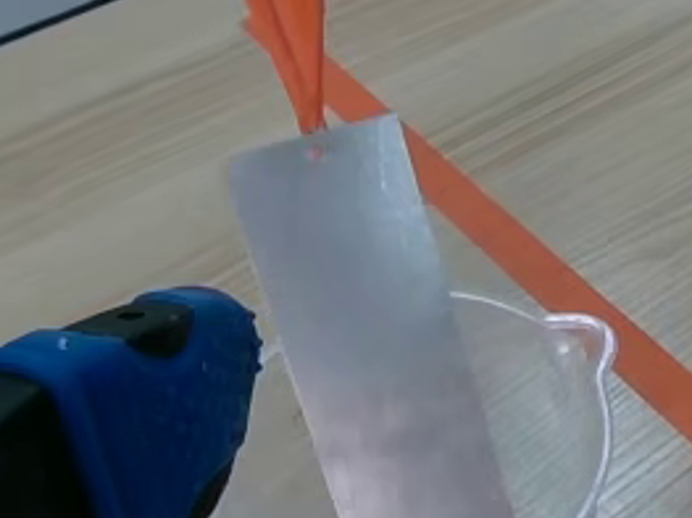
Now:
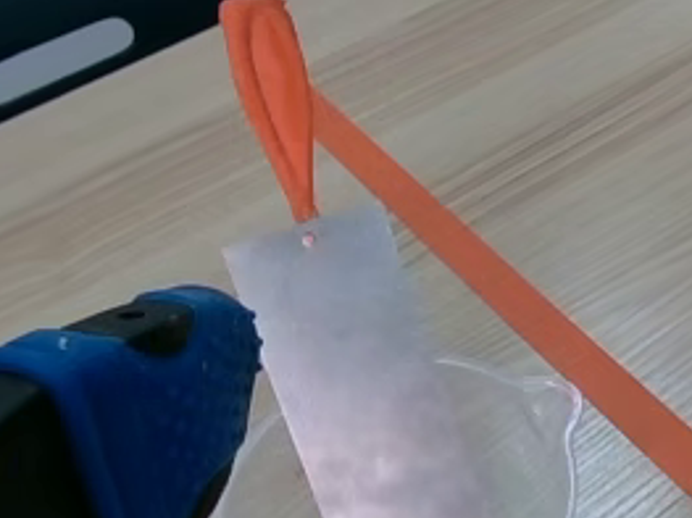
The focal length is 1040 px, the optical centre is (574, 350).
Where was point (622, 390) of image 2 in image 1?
[635, 348]
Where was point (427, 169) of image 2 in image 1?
[423, 118]
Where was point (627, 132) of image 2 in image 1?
[635, 86]
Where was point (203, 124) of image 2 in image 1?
[183, 67]
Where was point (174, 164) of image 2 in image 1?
[151, 106]
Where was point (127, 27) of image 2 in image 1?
out of view
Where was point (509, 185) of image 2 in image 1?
[511, 136]
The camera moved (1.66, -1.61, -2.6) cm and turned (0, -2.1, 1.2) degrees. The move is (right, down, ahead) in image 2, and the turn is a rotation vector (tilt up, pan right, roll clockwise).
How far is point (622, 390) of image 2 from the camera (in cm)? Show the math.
Match in image 1: (635, 348)
Lens distortion: small
Without the rotation = (635, 348) rotated by (0, 2.1, -1.2) degrees = (673, 346)
Shift in x = 673 - 622 = 51 px
Pixels from centre = 673 - 574 = 99 px
Depth = (focal length · move right - pixels from centre · move ahead) / shift = (1040 · 1.66 - 99 · (-2.6)) / 51 = (1726.4 - (-257.4)) / 51 = 1983.8 / 51 = 38.9 cm
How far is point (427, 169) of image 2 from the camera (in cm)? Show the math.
Match in image 1: (423, 118)
Lens distortion: small
Without the rotation = (423, 118) rotated by (0, 2.1, -1.2) degrees = (457, 122)
Shift in y = 122 - 169 = -47 px
Pixels from centre = 122 - 350 = -228 px
Depth = (focal length · move down - pixels from centre · move ahead) / shift = (1040 · (-1.61) - (-228) · (-2.6)) / (-47) = (-1674.4 - 592.8) / (-47) = -2267.2 / (-47) = 48.2 cm
